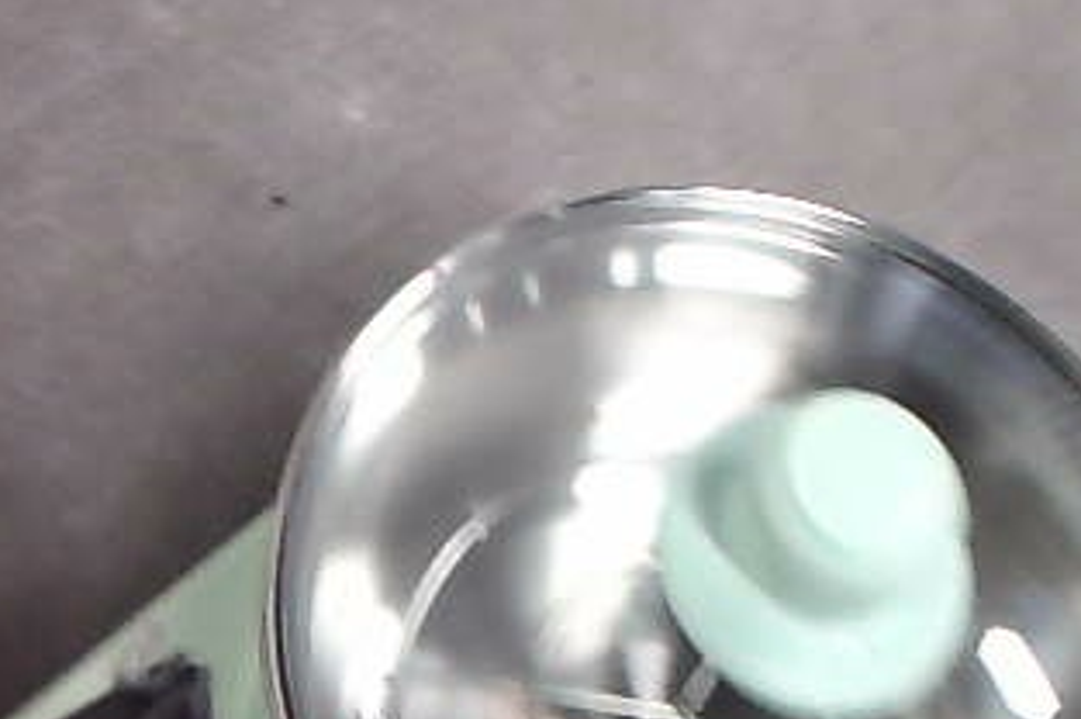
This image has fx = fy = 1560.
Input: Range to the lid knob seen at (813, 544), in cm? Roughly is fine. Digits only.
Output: 22
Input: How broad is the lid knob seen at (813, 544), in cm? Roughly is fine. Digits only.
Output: 5
